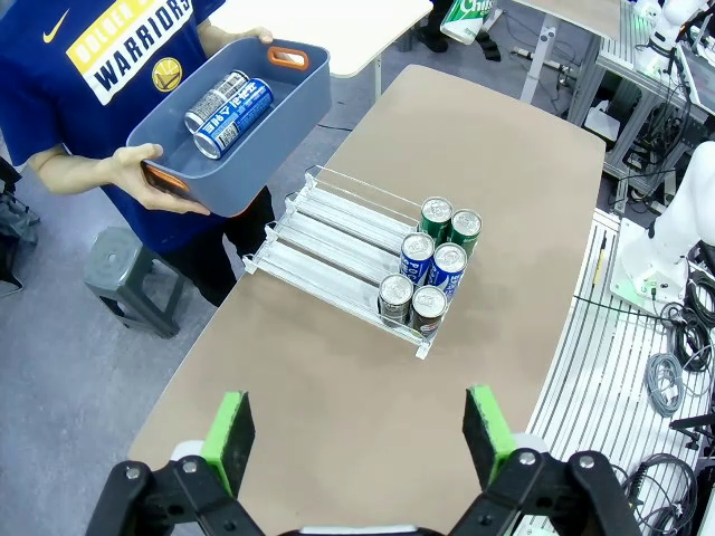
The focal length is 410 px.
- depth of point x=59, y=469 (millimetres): 1319
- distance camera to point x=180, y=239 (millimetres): 855
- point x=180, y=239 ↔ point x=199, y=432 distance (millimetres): 439
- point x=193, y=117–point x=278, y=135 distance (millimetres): 138
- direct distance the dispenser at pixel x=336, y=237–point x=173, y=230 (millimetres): 364
